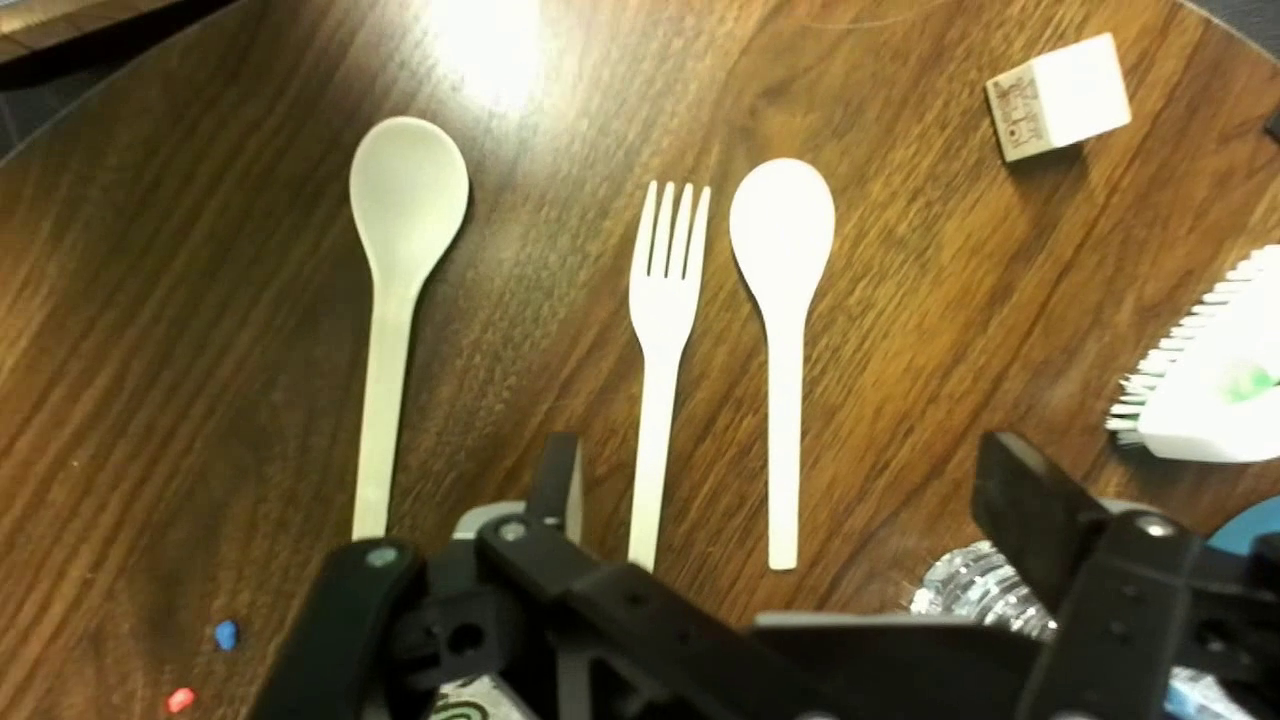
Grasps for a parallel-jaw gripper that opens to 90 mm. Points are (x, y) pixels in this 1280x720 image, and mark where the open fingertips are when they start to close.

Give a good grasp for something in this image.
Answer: [[605, 371], [716, 370]]

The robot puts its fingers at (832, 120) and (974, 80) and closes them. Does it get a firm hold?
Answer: No

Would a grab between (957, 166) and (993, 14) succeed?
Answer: No

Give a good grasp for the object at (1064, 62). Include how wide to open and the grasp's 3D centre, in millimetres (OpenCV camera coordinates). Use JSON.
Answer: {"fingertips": [[1026, 187], [1066, 38]], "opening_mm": 55, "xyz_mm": [146, -91, 267]}

